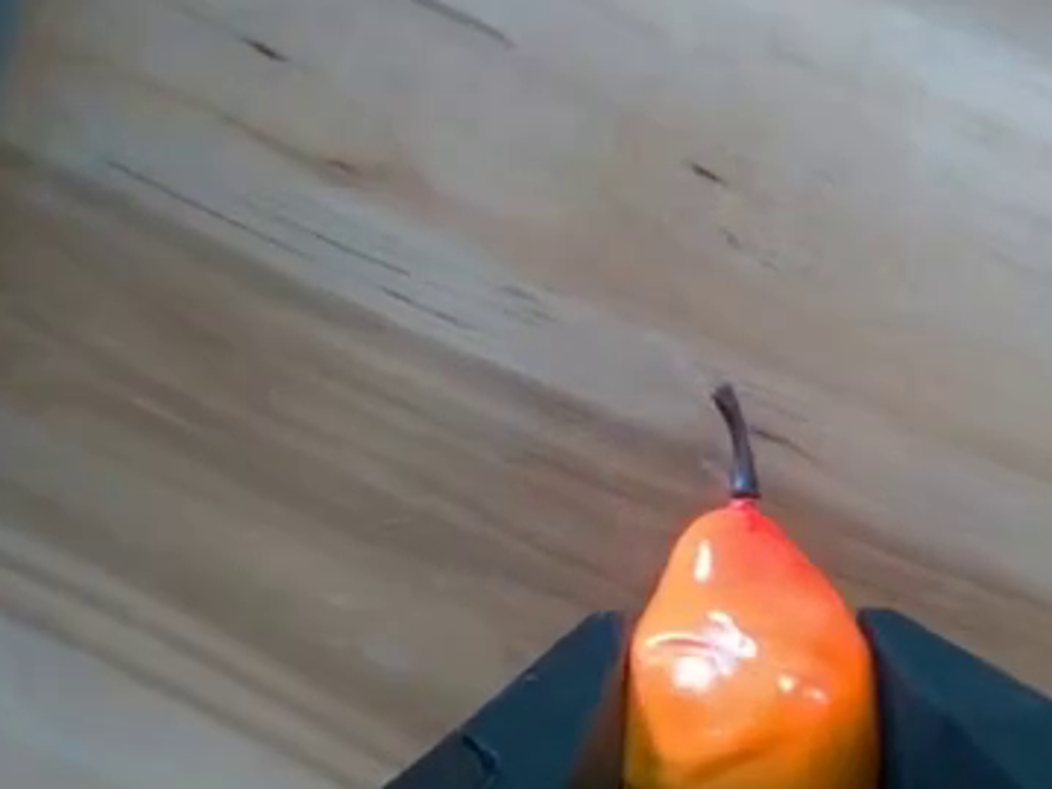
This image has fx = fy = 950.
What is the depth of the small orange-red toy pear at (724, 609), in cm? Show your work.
Physical size: about 2.2 cm
Edges: (639, 616), (844, 601)
Apparent size = sqrt((844 - 639)^2 + (616 - 601)^2) = 206 px
Depth = focal length * physical size / apparent size = 950 * 2.2 / 206 = 10.1 cm
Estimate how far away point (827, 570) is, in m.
0.124
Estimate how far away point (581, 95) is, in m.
0.117
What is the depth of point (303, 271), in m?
0.123
